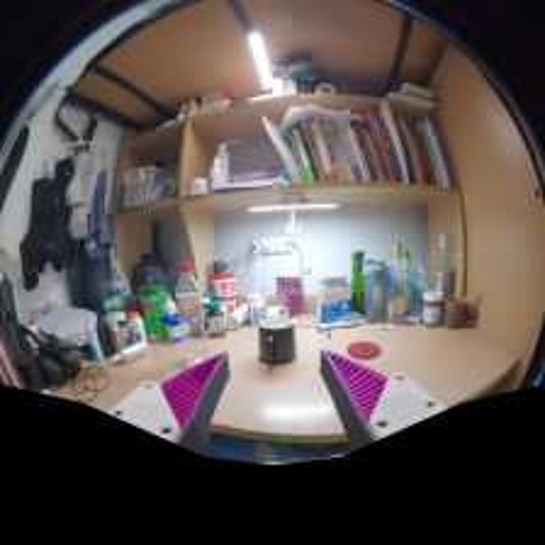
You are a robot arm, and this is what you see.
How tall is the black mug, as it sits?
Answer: 9 centimetres
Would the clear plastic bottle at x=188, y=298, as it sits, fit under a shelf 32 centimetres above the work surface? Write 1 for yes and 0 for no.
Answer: 1
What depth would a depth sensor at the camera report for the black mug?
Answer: 48 centimetres
